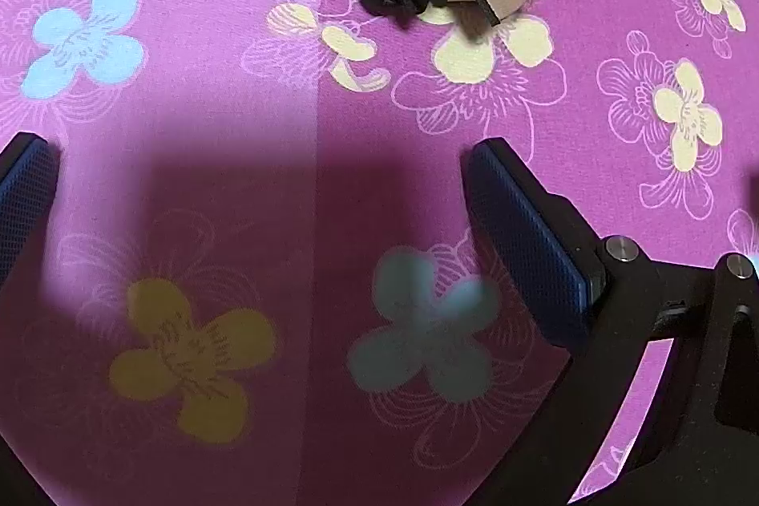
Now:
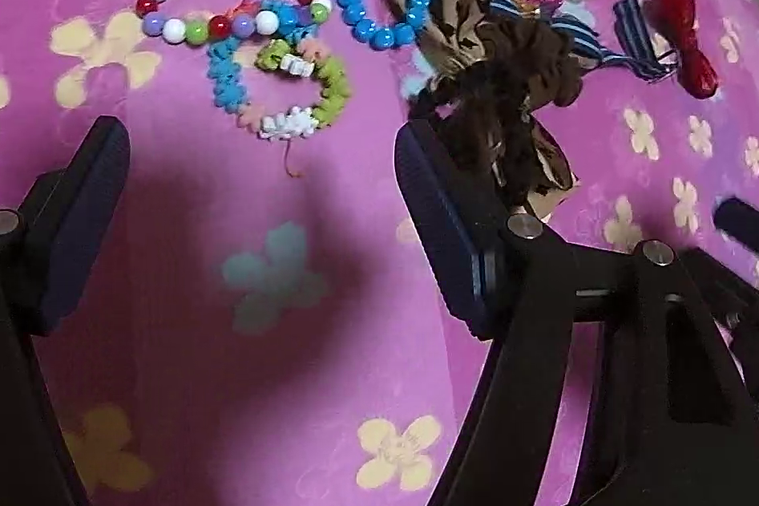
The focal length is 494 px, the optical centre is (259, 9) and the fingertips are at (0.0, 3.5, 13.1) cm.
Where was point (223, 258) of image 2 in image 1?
[40, 13]
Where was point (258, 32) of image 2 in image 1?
out of view
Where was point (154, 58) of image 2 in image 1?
out of view
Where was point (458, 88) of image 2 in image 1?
out of view
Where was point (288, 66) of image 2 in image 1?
out of view
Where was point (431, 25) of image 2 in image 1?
out of view
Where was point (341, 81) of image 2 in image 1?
out of view
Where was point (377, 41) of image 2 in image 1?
out of view
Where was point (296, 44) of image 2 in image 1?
out of view
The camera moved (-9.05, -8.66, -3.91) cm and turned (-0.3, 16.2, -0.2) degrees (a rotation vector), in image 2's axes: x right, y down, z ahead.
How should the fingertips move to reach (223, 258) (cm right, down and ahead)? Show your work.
Match in image 1: (40, 13)
Lens distortion: large, but it has little effect on this depth
Corrected for the turn = (40, 13) rotated by (0.3, -16.2, 0.2) degrees = (-157, 10)
Parallax in x = -157 - 223 = -380 px
Pixels from centre = -157 - 259 = -416 px
Depth = (focal length * move right - pixels from centre * move ahead) / parallax = (494 * (-9.05) - (-416) * (-3.91)) / (-380) = (-4470.7 - 1626.56) / (-380) = -6097.26 / (-380) = 16.0 cm
Right of the camera: about -1.3 cm
Down from the camera: about 8.9 cm
Offset = (right, down, depth) - fingertips = (-1.3, 8.9, 16.0) - (0.0, 3.5, 13.1) = (-1.3, 5.4, 2.9) cm
Would closing now pinch that exact spot? no
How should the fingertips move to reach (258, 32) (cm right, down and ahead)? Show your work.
Match in image 1: out of view, so can't triangulate
Depth: about 19.5 cm
Right of the camera = (x - centre x) * depth / focal length = (258 - 259) * 19.5 / 494 = 0.0 cm
Down from the camera = (y - centre y) * depth / focal length = (32 - 9) * 19.5 / 494 = 0.9 cm
Offset = (right, down, depth) - fingertips = (0.0, 0.9, 19.5) - (0.0, 3.5, 13.1) = (0.0, -2.6, 6.4) cm
Would closing now pinch that exact spot? no
